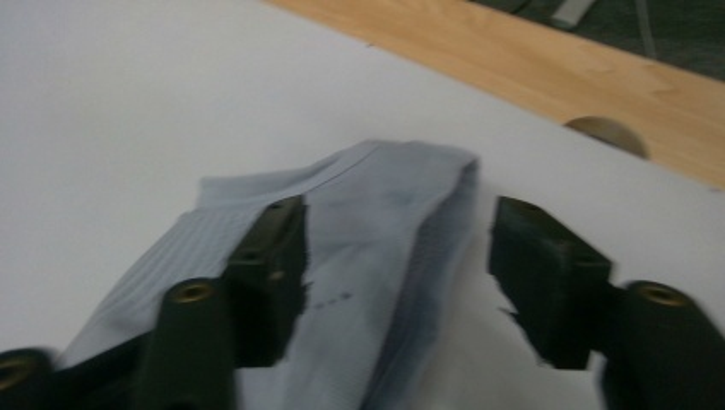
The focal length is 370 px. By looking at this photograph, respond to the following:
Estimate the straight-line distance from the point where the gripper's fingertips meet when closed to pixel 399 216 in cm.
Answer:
5.7

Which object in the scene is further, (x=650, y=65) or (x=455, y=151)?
(x=650, y=65)

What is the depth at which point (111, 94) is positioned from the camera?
249 mm

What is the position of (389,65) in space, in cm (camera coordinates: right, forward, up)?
(1.7, 23.6, 8.8)

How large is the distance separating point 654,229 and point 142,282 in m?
0.241

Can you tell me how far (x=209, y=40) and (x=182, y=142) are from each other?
0.305 ft

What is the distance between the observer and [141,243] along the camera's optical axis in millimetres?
191

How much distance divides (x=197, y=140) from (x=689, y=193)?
0.263 meters

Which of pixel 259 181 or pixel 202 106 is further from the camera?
pixel 202 106

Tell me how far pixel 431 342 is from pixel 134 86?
24.9 centimetres

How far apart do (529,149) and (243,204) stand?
6.02 inches

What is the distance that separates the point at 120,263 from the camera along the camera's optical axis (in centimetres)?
18.7

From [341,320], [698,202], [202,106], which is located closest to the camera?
[341,320]

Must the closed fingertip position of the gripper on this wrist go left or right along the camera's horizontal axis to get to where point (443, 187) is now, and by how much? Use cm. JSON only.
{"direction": "right", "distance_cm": 2.9}

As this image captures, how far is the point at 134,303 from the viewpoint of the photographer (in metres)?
0.171

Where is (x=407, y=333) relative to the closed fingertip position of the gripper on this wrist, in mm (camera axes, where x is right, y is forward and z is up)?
(10, 37, -45)

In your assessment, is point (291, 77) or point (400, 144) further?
point (291, 77)

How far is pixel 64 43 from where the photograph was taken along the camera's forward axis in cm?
28.2

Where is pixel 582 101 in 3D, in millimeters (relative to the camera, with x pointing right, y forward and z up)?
(141, 236, 66)

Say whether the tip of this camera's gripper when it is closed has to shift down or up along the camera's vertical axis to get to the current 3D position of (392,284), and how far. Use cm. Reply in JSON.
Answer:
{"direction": "down", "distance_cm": 2.7}

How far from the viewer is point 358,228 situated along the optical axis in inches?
6.66

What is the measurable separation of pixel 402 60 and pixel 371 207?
116 millimetres

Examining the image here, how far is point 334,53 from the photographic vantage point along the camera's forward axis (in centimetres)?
24.7

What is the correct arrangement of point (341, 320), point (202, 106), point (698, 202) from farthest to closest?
point (202, 106)
point (698, 202)
point (341, 320)

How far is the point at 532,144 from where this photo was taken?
0.654ft

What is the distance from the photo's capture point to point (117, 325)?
0.167 m

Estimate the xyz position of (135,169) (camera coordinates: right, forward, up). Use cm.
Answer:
(-13.2, 21.5, 2.0)
